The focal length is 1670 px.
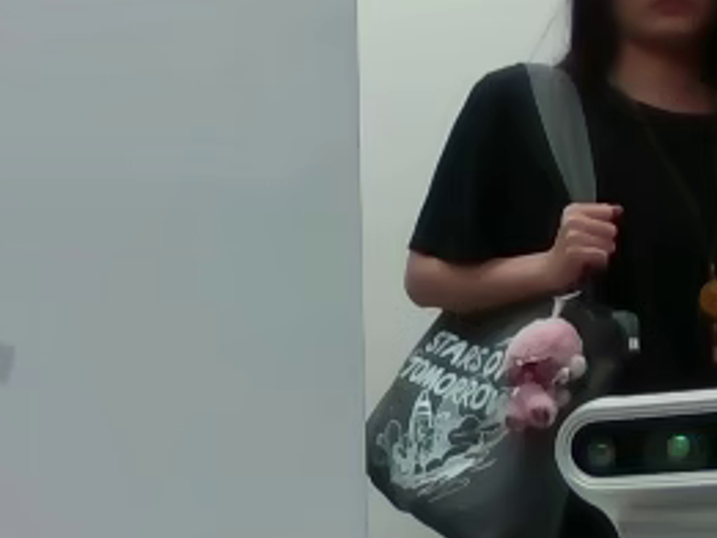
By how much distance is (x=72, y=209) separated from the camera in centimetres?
88.1

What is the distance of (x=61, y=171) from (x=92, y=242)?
0.042m

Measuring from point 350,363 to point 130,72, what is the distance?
0.196 m

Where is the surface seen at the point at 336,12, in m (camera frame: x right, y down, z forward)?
(-0.012, -0.139, 0.903)

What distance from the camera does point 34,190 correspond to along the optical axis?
0.881m

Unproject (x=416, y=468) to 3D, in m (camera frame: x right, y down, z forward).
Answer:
(0.070, 0.245, 2.072)

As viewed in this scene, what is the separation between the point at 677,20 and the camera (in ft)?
6.436

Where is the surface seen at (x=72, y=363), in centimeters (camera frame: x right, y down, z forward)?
(-15.0, 5.0, 87.4)

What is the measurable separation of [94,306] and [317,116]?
156 millimetres

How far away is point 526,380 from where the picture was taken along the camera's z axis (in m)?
1.935

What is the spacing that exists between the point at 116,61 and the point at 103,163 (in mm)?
56

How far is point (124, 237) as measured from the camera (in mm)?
882

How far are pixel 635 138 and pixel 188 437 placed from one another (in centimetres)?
122.7

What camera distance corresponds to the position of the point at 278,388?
881mm

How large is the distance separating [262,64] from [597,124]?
1.172 m

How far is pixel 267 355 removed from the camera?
34.72 inches

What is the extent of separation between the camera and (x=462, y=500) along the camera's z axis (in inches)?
78.78

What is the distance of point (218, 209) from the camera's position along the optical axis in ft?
2.911
